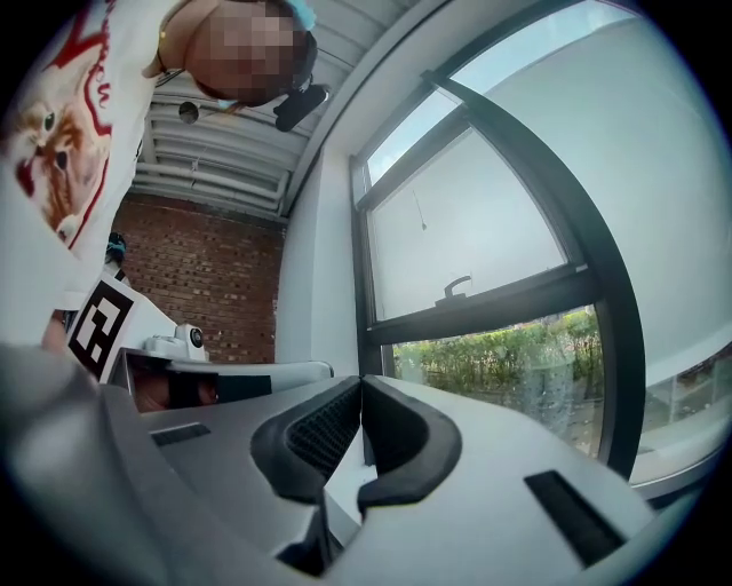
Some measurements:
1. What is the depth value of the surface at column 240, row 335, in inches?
The distance from the camera to the surface at column 240, row 335 is 53.1 in.
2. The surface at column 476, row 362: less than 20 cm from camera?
No.
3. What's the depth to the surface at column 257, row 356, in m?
Along the camera's viewing axis, the surface at column 257, row 356 is 1.385 m out.
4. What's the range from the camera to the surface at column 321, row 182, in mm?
In camera coordinates, the surface at column 321, row 182 has a depth of 1027 mm.
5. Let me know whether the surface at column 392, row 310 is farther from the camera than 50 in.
No.
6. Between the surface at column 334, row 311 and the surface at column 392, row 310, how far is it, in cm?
A straight line from the surface at column 392, row 310 to the surface at column 334, row 311 would be 27.7 cm long.
